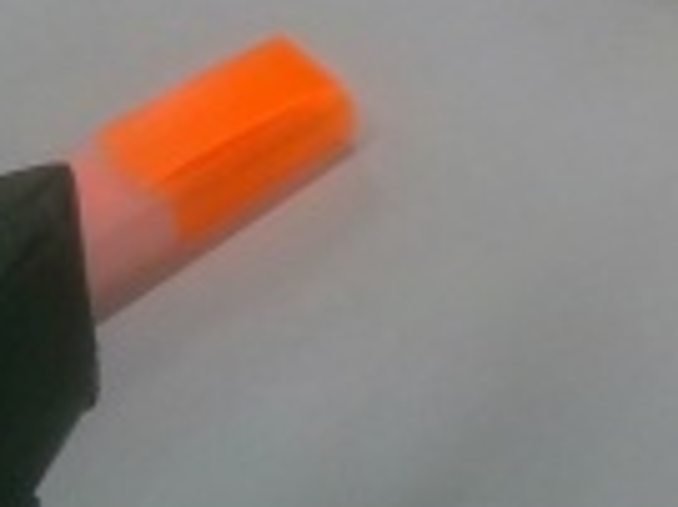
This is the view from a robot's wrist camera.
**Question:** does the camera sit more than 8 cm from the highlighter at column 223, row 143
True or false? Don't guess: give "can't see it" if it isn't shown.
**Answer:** True

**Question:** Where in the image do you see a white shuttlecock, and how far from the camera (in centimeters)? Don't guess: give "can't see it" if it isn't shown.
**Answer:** can't see it

